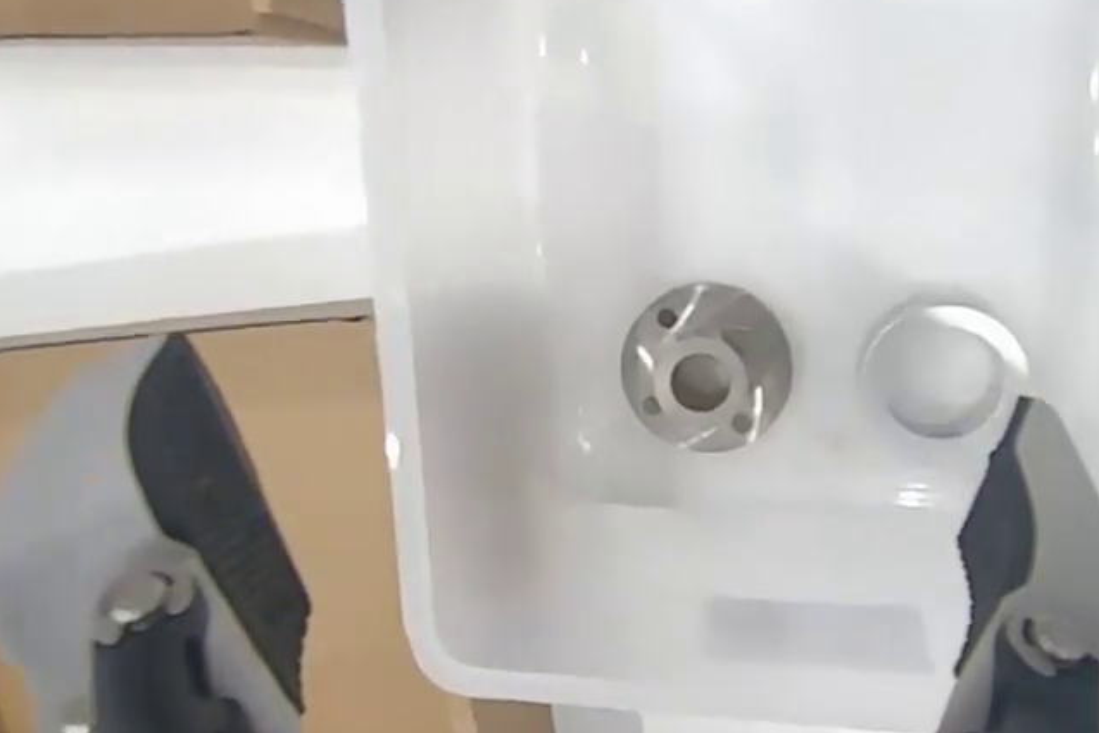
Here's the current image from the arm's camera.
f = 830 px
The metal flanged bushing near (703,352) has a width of 2.1 inches.
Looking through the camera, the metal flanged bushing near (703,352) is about 10.0 inches away.
